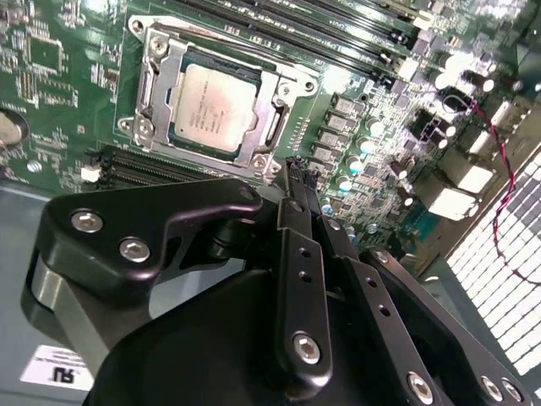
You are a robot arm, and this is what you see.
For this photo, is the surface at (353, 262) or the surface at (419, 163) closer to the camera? the surface at (353, 262)
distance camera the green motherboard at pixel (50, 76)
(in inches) 7.2 inches
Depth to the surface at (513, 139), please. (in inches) 7.2 inches
